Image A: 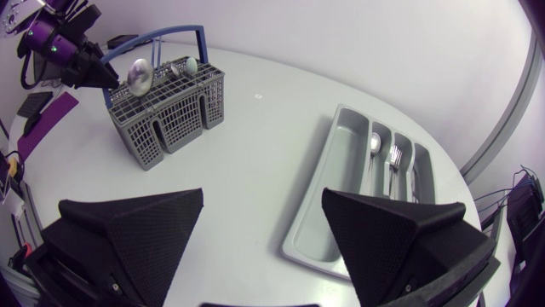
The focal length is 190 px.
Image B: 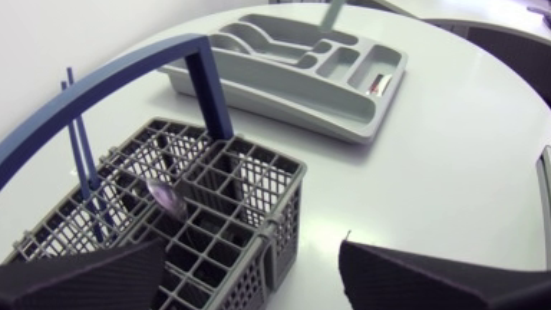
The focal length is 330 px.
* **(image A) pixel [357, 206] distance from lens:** 2.7in
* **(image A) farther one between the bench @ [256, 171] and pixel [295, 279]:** The bench @ [256, 171]
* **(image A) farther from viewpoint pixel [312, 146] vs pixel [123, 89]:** Pixel [312, 146]
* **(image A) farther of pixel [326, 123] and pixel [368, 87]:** Pixel [368, 87]
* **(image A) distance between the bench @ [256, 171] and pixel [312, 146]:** 5.5in
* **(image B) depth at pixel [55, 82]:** 22.7in
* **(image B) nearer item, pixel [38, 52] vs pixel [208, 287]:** Pixel [208, 287]
